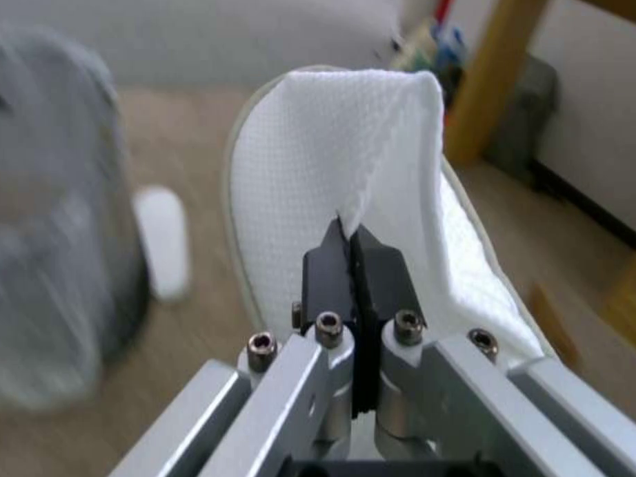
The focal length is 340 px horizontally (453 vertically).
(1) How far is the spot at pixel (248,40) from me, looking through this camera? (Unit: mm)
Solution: I'd say 1715 mm.
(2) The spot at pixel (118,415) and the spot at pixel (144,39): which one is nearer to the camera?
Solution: I'd say the spot at pixel (118,415).
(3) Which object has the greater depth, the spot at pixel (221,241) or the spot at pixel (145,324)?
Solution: That's the spot at pixel (221,241).
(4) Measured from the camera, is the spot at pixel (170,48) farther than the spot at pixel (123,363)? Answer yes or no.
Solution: Yes.
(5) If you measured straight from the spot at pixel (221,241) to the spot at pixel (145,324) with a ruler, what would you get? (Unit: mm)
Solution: Around 231 mm, point to point.
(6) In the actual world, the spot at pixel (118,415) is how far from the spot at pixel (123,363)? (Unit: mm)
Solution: My estimate is 71 mm.
